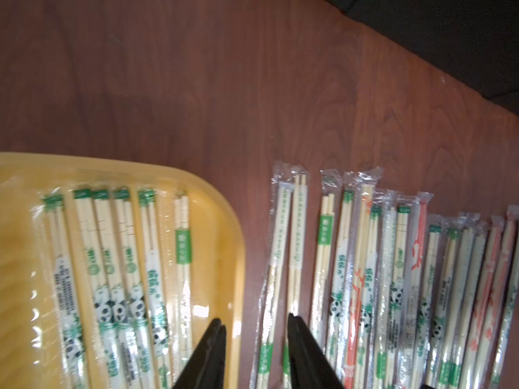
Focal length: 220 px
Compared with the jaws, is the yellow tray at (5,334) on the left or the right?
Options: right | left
left
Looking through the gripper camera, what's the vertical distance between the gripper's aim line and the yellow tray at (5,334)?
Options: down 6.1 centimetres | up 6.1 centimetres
down 6.1 centimetres
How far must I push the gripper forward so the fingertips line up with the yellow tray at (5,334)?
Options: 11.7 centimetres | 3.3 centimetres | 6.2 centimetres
3.3 centimetres
